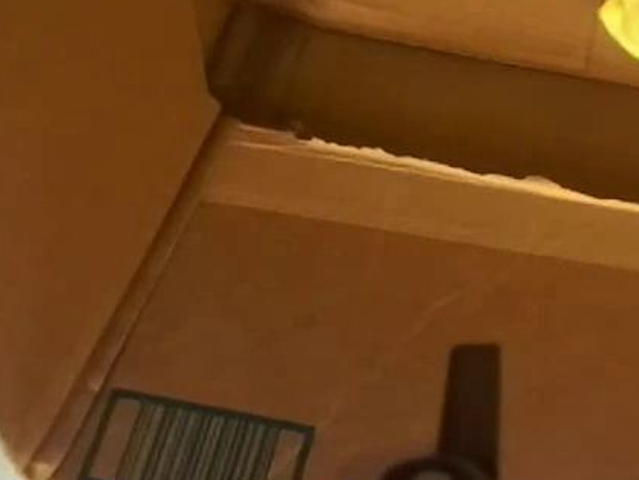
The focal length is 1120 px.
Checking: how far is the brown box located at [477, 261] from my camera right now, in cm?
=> 43 cm
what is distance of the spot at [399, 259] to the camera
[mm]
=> 430 mm
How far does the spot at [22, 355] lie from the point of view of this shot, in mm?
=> 356 mm
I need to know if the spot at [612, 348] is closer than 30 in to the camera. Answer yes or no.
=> yes
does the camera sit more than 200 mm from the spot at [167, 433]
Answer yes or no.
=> yes
